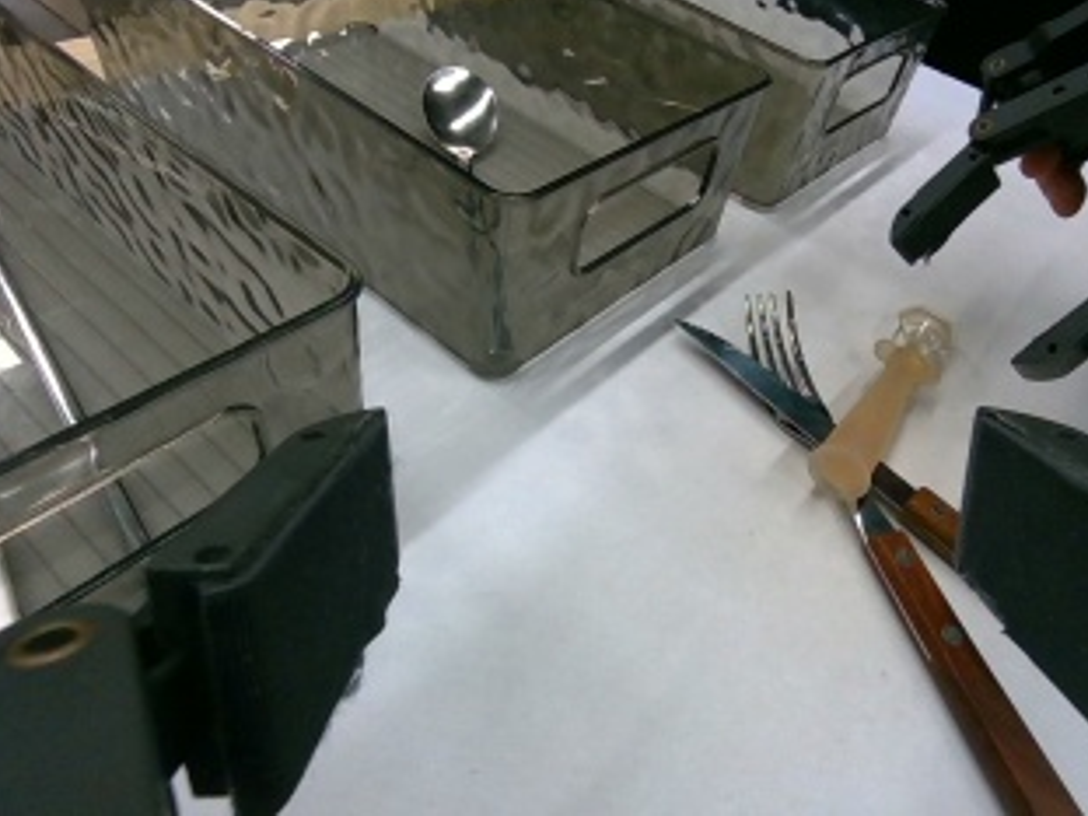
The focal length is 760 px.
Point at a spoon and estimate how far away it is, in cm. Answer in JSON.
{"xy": [463, 117], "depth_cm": 35.1}
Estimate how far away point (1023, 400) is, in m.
0.314
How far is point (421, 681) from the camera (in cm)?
19.4
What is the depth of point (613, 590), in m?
0.222
